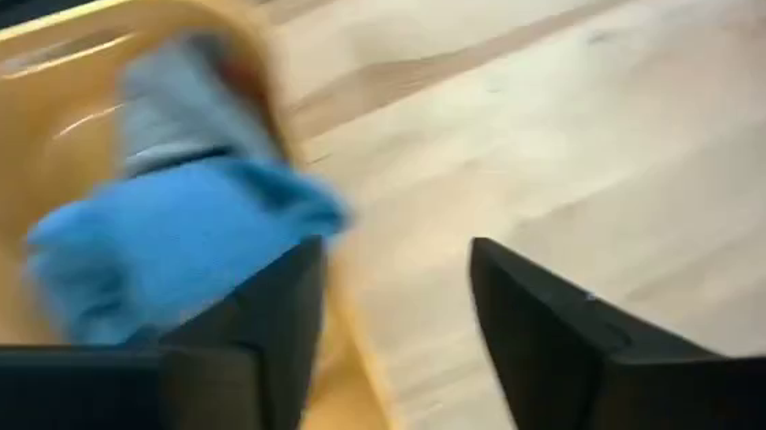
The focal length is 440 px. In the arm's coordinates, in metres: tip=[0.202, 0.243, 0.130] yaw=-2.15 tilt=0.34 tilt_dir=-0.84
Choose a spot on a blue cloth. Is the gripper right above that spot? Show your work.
Blue cloth: pixel (146, 250)
Spot straight below the gripper: (356, 219)
Gap right in the image ~ -0.083 m
Gap up in the image ~ -0.004 m
Image right, in the arm's axes = (cos(yaw), sin(yaw)) = (cos(-2.15), sin(-2.15)) = (-0.547, -0.837)
Image up, in the arm's axes = (-sin(yaw), cos(yaw)) = (0.837, -0.547)
Move = gap right * image right + gap up * image up = -0.083 * (-0.547, -0.837) + (-0.004) * (0.837, -0.547) = (0.042, 0.072) m
Goal = tip + move = (0.202, 0.243) + (0.042, 0.072) = (0.244, 0.315) m
Distance to move = sqrt(0.042**2 + 0.072**2) = 0.083 m
Lined up (within 0.02 m)? 0.083 >= 0.02, so no
